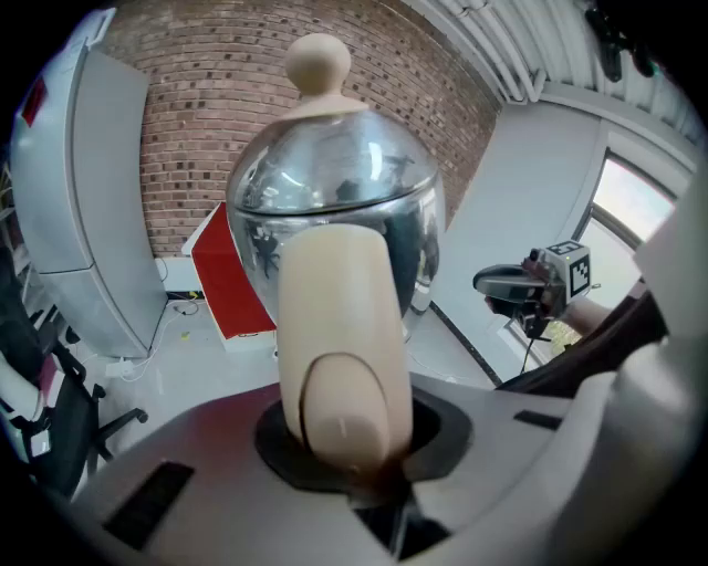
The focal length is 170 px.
Q: depth from camera for the cream handle at (339, 331)
(Unit: feet)
A: 0.2 feet
Q: Straight-line distance, the cream handle at (339, 331) to the point at (472, 196) (feet)?
A: 7.0 feet
Q: Depth check: is the point at (490, 263) in front of the point at (236, 333) from the camera's point of view? Yes or no?
A: No
Q: Could you check which is nearer to the camera, the point at (472, 196) or the point at (214, 206)?
A: The point at (214, 206)
